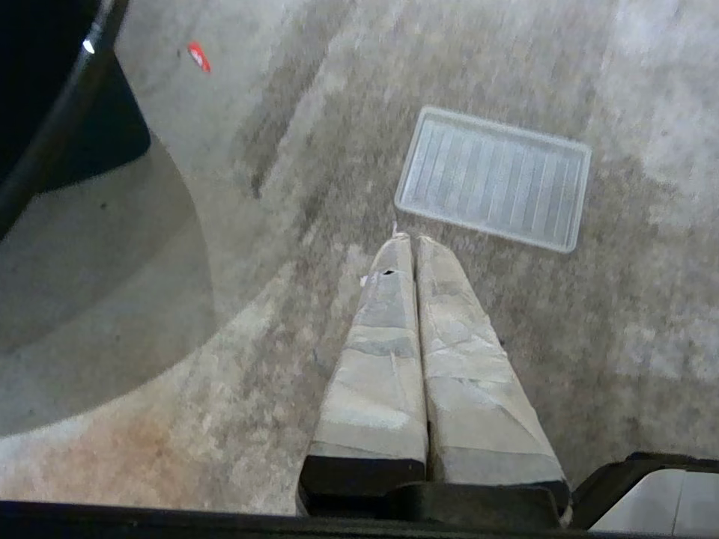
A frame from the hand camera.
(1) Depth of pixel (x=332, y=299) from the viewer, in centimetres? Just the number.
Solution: 68.5
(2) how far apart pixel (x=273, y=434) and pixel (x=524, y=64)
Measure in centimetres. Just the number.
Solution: 69.9
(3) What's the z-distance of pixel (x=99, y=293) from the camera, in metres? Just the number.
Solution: 0.693
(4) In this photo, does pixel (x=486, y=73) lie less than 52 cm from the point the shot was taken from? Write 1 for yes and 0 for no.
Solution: 0
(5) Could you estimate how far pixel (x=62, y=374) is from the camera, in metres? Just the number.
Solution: 0.660
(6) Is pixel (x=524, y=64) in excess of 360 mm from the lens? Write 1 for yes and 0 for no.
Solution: 1
